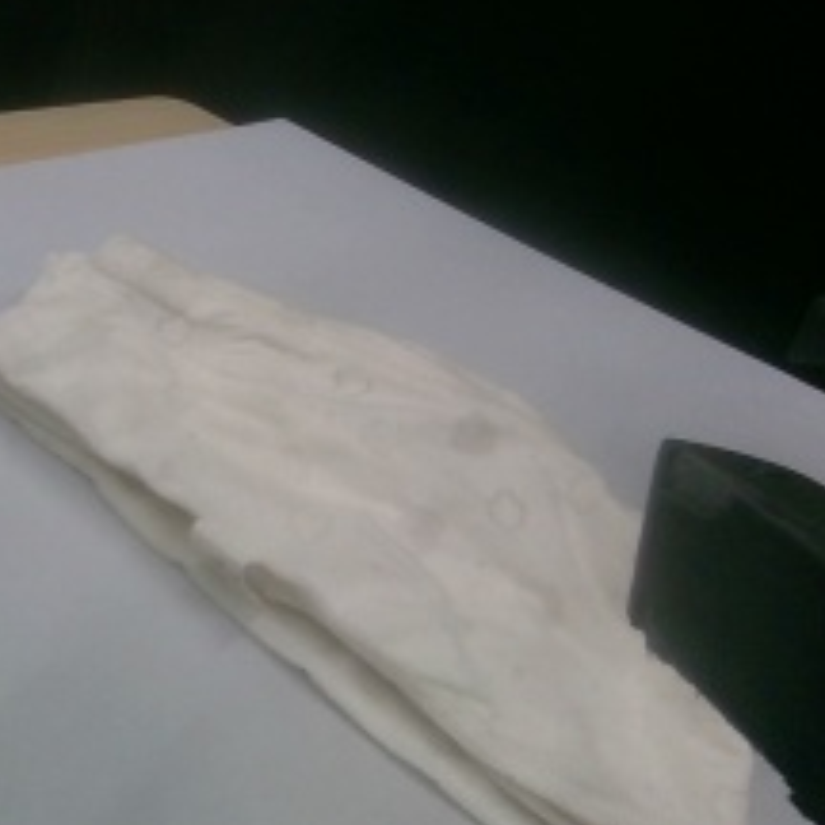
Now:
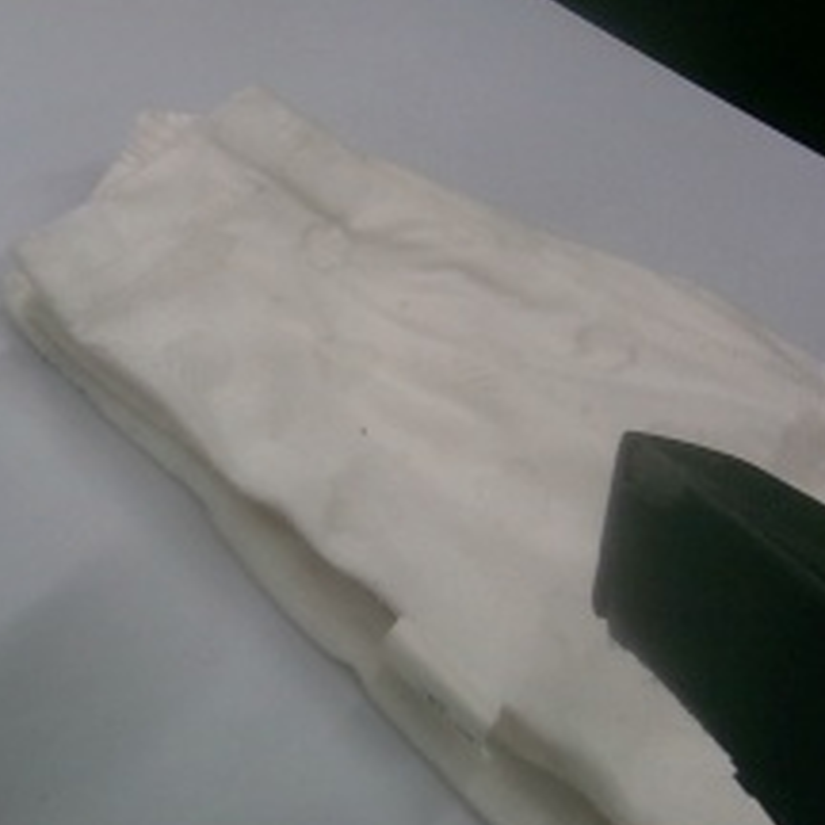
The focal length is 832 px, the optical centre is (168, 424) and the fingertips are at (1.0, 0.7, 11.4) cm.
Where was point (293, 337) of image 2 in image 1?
[150, 383]
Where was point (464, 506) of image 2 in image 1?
[250, 469]
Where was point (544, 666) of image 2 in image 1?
[285, 543]
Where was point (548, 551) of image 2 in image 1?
[303, 492]
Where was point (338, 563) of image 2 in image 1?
[162, 494]
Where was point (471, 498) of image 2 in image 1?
[258, 467]
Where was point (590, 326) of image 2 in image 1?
[342, 369]
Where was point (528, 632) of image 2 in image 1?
[278, 526]
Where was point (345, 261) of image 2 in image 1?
[185, 338]
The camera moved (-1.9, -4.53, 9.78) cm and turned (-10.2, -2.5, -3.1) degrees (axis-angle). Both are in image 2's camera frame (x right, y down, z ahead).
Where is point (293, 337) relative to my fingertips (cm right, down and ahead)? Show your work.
In image 1: (150, 383)
Lens distortion: small
Corrected for the turn = (150, 383) rotated by (10.2, 2.5, 3.1) degrees = (193, 232)
Parallax in y = 232 - 337 = -105 px
Pixels from centre = 232 - 424 = -192 px
Depth = (focal length * move down - pixels from centre * move ahead) / parallax = (832 * (-4.53) - (-192) * 9.78) / (-105) = (-3768.96 - (-1877.76)) / (-105) = -1891.2 / (-105) = 18.0 cm
Right of the camera = (x - centre x) * depth / focal length = (293 - 168) * 18.0 / 832 = 2.7 cm
Down from the camera = (y - centre y) * depth / focal length = (337 - 424) * 18.0 / 832 = -1.9 cm
Offset = (right, down, depth) - fingertips = (2.7, -1.9, 18.0) - (1.0, 0.7, 11.4) = (1.7, -2.6, 6.6) cm
Between the fingers? no
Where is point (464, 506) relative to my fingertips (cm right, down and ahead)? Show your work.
In image 1: (250, 469)
Lens distortion: small
Corrected for the turn = (250, 469) rotated by (10.2, 2.5, 3.1) degrees = (289, 326)
Parallax in y = 326 - 506 = -180 px
Pixels from centre = 326 - 424 = -98 px
Depth = (focal length * move down - pixels from centre * move ahead) / parallax = (832 * (-4.53) - (-98) * 9.78) / (-180) = (-3768.96 - (-958.44)) / (-180) = -2810.52 / (-180) = 15.6 cm
Right of the camera = (x - centre x) * depth / focal length = (464 - 168) * 15.6 / 832 = 5.5 cm
Down from the camera = (y - centre y) * depth / focal length = (506 - 424) * 15.6 / 832 = 1.5 cm
Offset = (right, down, depth) - fingertips = (5.5, 1.5, 15.6) - (1.0, 0.7, 11.4) = (4.5, 0.8, 4.2) cm
Between the fingers? no
